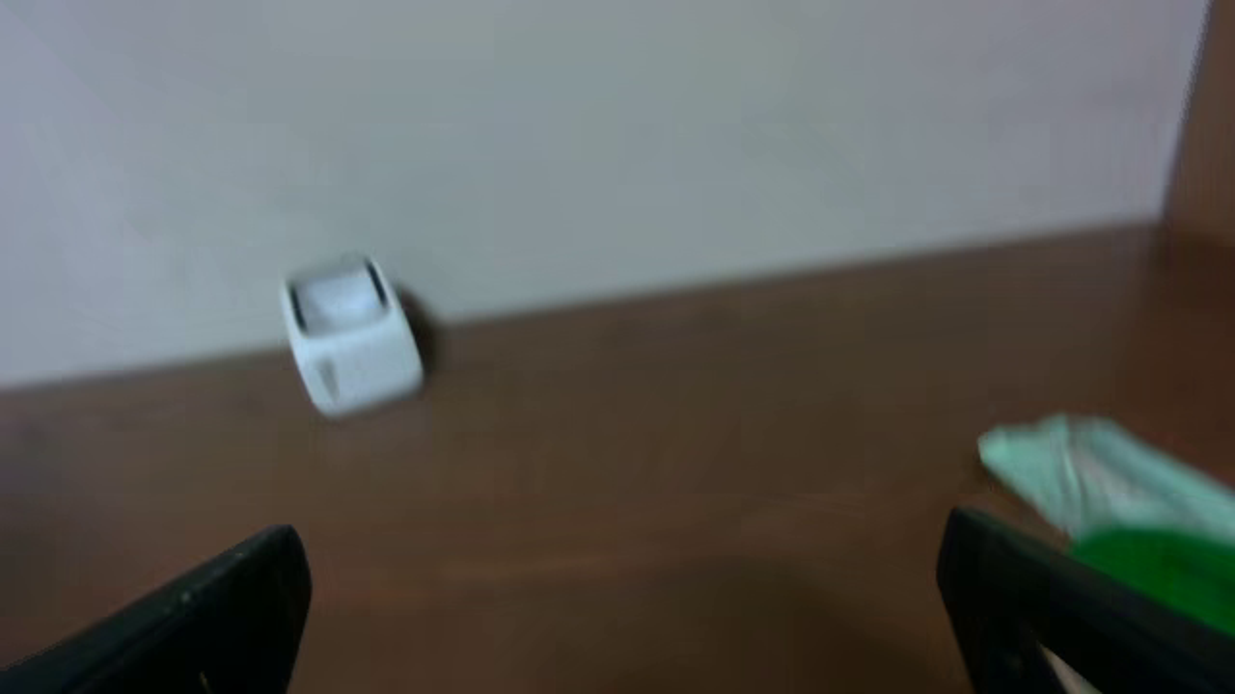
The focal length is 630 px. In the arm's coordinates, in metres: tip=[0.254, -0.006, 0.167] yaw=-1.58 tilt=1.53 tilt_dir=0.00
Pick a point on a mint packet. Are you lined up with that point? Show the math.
Mint packet: at (1100, 479)
Where the gripper would land, going straight down: below the picture
Gap right in the picture ≈ 0.208 m
Gap up in the picture ≈ 0.166 m
Picture right, in the arm's axes = (cos(yaw), sin(yaw)) = (cos(-1.58), sin(-1.58)) = (-0.009, -1.000)
Picture up, in the arm's axes = (-sin(yaw), cos(yaw)) = (1.000, -0.009)
Move = gap right × picture right + gap up × picture up = 0.208 × (-0.009, -1.000) + 0.166 × (1.000, -0.009) = (0.164, -0.209) m
Target = tip + move = (0.254, -0.006) + (0.164, -0.209) = (0.418, -0.215) m
Distance to move = √(0.164² + (-0.209)²) = 0.266 m
Lined up (within 0.02 m)? 0.266 ≥ 0.02, so no
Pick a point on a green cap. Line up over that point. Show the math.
Green cap: at (1168, 565)
Where the gripper would land, going straight down: below the picture
Gap right in the picture ≈ 0.158 m
Gap up in the picture ≈ 0.073 m
Picture right, in the arm's axes = (cos(yaw), sin(yaw)) = (cos(-1.58), sin(-1.58)) = (-0.009, -1.000)
Picture up, in the arm's axes = (-sin(yaw), cos(yaw)) = (1.000, -0.009)
Move = gap right × picture right + gap up × picture up = 0.158 × (-0.009, -1.000) + 0.073 × (1.000, -0.009) = (0.072, -0.159) m
Target = tip + move = (0.254, -0.006) + (0.072, -0.159) = (0.326, -0.165) m
Distance to move = √(0.072² + (-0.159)²) = 0.175 m
Lined up to begin with (within 0.02 m)? 0.175 ≥ 0.02, so no
